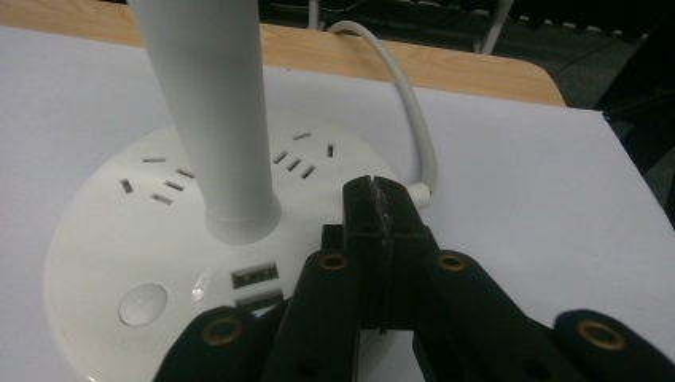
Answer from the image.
Please tell me the depth of the round button @ [144, 304] as seen from the camera. Answer in a sentence. Answer: That's 94 millimetres.
Camera-to-point [414, 83] range? Tell me briefly. Answer: Estimated at 264 millimetres.
I want to know how far point [167, 268] is from the camera. Tell me briefly. Answer: Approximately 100 millimetres.
Distance of point [513, 206] relative to the round button @ [144, 304]? Tell me briefly. Answer: Estimated: 157 millimetres.
Is distance camera to point [513, 206] smaller than 90 millimetres? Write 1 for yes and 0 for no. Answer: 0
